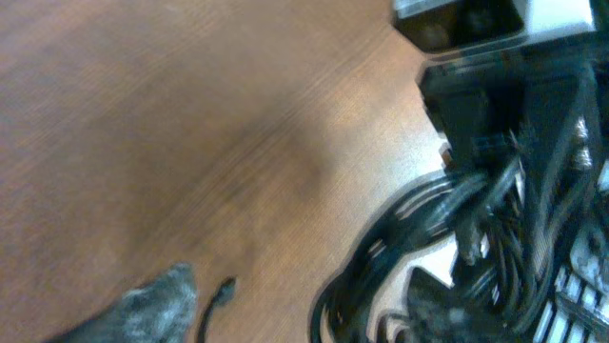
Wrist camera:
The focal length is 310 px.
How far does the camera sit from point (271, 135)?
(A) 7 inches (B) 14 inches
(B)
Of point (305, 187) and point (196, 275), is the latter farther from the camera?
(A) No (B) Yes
(A)
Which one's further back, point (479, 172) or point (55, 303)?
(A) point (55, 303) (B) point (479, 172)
(A)
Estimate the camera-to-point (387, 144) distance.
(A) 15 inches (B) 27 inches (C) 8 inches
(A)
